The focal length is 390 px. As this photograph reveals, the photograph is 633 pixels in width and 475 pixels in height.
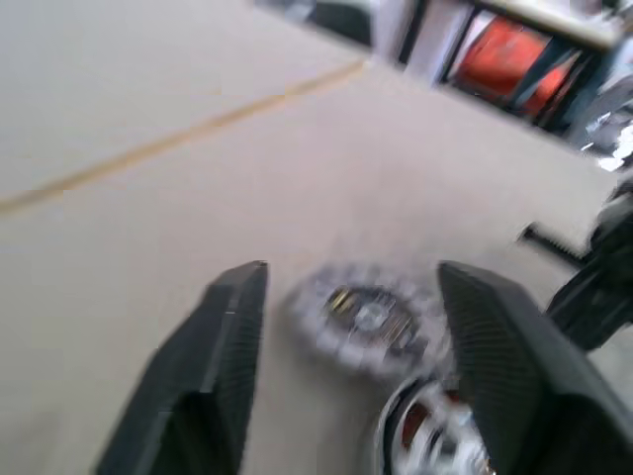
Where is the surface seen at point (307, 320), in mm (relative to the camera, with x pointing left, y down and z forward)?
(6, 45, 218)

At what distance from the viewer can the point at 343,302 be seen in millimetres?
233

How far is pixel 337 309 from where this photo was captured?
8.97 inches

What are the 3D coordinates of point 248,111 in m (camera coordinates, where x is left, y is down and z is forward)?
(0.063, -0.118, 0.360)

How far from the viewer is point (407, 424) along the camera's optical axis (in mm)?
169

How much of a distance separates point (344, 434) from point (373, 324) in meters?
0.062

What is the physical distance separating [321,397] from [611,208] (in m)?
0.191

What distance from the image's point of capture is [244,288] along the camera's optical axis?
81 millimetres

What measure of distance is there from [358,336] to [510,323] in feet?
0.490

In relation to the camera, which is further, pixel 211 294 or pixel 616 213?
pixel 616 213

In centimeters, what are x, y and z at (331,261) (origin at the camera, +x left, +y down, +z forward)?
(-0.9, 1.5, 25.7)

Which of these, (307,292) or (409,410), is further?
(307,292)

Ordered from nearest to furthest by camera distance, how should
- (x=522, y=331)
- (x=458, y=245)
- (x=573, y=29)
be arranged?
(x=522, y=331)
(x=458, y=245)
(x=573, y=29)

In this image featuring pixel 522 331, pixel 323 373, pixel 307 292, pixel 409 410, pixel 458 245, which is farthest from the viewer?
pixel 458 245

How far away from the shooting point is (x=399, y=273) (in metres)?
0.263

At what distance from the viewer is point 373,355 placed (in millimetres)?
204

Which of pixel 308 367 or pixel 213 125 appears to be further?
pixel 213 125

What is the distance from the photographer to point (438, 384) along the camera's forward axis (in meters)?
0.182

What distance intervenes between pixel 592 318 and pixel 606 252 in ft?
0.119

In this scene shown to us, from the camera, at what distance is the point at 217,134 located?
0.322 meters

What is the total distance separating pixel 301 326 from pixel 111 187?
154 millimetres

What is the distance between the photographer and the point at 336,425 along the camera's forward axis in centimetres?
18.4

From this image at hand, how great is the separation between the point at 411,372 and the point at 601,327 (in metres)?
0.105
